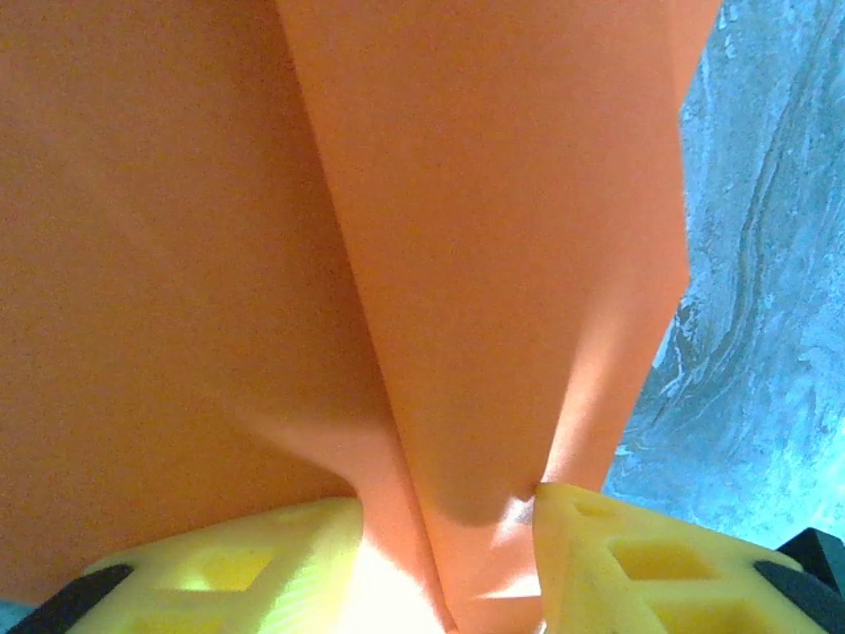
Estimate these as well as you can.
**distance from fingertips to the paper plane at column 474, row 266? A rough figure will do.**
around 2 in

